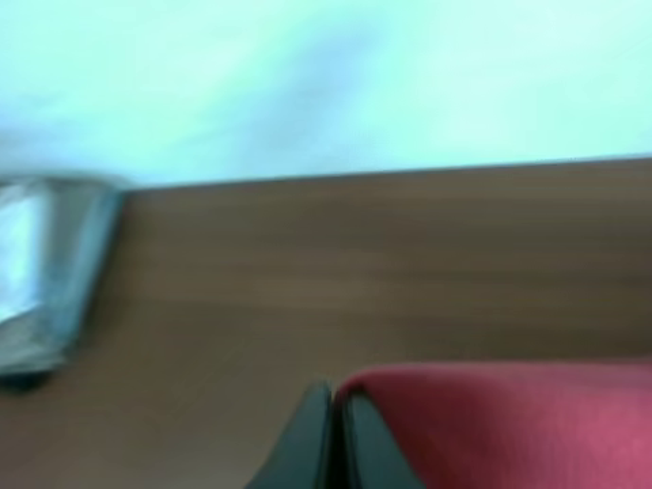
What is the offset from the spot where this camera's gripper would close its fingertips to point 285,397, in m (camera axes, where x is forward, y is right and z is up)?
(0.310, -0.038, -0.106)

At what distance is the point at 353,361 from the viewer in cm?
39.3

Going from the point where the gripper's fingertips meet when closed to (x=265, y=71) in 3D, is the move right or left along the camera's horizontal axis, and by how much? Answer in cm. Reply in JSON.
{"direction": "left", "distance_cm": 5.1}

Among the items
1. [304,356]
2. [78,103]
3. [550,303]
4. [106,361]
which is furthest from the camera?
[106,361]

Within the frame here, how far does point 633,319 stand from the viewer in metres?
0.320

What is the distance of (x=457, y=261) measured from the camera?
1.291 ft

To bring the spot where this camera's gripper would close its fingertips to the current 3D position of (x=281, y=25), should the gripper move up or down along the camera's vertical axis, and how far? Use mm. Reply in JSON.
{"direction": "up", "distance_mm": 190}

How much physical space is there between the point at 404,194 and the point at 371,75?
0.456 feet

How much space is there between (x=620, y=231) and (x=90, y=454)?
0.551 meters

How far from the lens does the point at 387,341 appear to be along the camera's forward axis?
1.274ft

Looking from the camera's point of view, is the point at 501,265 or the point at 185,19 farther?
the point at 501,265

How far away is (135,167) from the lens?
1.882ft

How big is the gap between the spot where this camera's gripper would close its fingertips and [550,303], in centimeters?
31.0

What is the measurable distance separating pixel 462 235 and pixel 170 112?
30.7cm

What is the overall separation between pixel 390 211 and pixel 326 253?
77mm

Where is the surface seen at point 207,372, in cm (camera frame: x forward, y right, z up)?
(45.0, -12.0, -13.0)

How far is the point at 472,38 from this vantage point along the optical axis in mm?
289

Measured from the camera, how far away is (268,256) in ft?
1.574

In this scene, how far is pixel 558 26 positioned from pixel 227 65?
244mm

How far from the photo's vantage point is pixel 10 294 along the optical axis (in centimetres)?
51.1

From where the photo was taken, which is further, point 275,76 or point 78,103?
point 78,103

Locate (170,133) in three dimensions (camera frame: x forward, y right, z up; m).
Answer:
(0.477, -0.167, 0.119)

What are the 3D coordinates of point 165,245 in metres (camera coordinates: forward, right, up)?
(0.551, -0.199, -0.001)

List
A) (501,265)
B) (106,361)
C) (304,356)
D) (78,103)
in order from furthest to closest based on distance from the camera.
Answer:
(106,361), (78,103), (304,356), (501,265)

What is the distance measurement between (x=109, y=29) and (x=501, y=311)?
0.389 meters

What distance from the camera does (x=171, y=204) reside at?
0.578m
